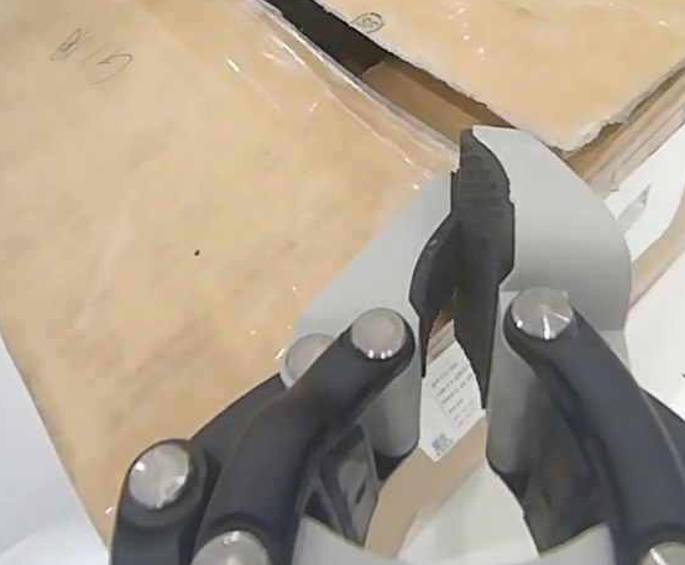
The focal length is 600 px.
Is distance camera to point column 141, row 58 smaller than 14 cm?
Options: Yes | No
No
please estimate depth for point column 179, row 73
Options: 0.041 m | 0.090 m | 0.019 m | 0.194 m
0.194 m
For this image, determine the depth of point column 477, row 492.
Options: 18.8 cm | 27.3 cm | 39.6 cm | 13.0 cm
27.3 cm
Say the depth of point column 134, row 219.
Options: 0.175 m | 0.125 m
0.175 m
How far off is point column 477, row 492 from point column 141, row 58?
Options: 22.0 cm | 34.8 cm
22.0 cm
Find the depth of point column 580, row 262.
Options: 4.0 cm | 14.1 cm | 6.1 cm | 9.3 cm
9.3 cm
